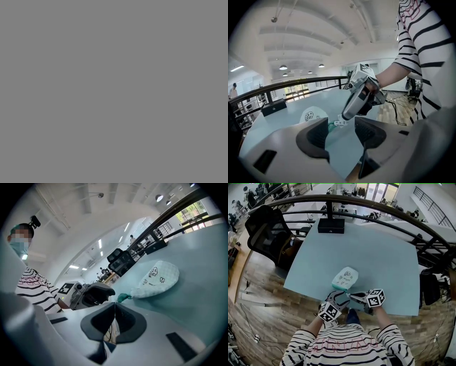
hey which is further back, pixel <374, 51> or pixel <352, 61>
My answer is pixel <352, 61>.
between pixel <362, 44> and pixel <318, 128> which is further from camera
Pixel <362, 44> is further away.
How far into the scene is pixel <362, 135>, counting from the camera (meters)?
The depth is 0.07 meters.
camera to pixel <339, 60> longer than camera to pixel <335, 120>? Answer yes or no.
Yes
